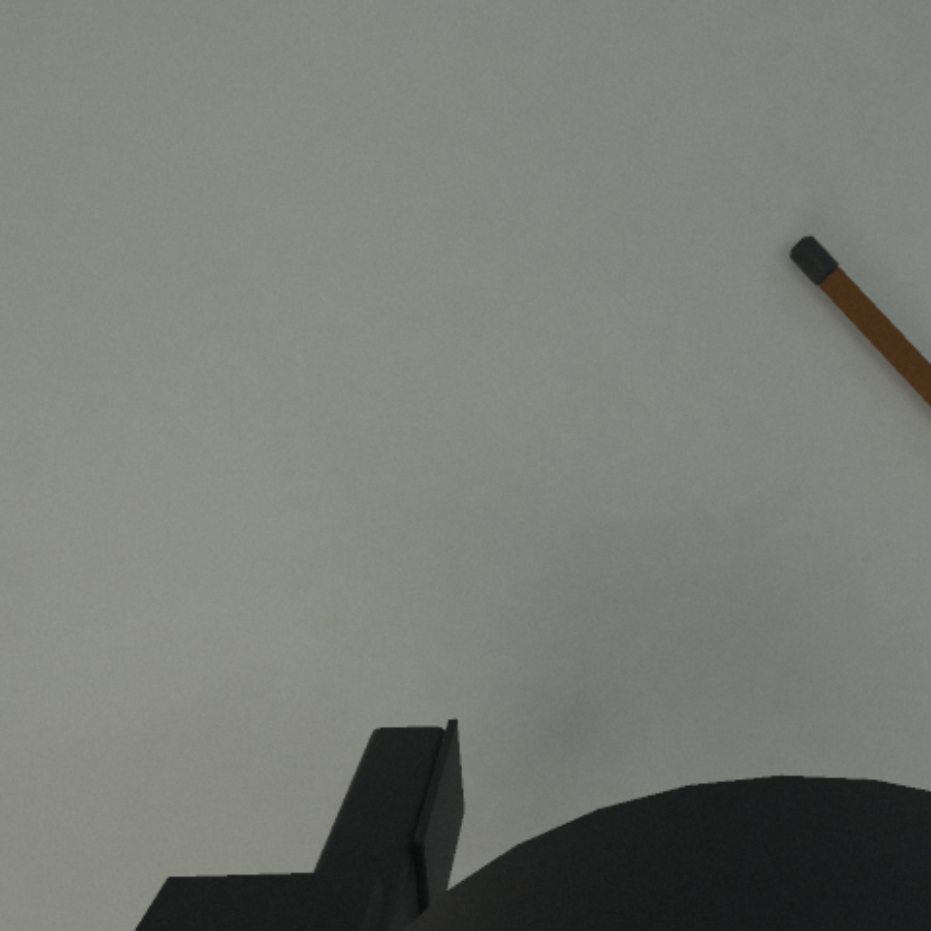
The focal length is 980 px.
Q: Can you tell me the distance from the gripper's fingers to the spot at pixel column 128, row 474? Answer in a sentence.
A: The straight-line distance between the gripper tips and the spot at pixel column 128, row 474 is 150 millimetres.
Q: to point at the spot at pixel column 625, row 501 how must the gripper move in left right and up down
Answer in a sentence.
A: In the plane normal to the approach direction, the tool must move to align with the spot at pixel column 625, row 501 by 8 millimetres left and 1 millimetre up.
Q: In the approach direction, what's the distance between the fingertips and the spot at pixel column 185, row 82? Answer in a sentence.
A: The fingertips would draw even with the spot at pixel column 185, row 82 after a forward move of 148 millimetres.
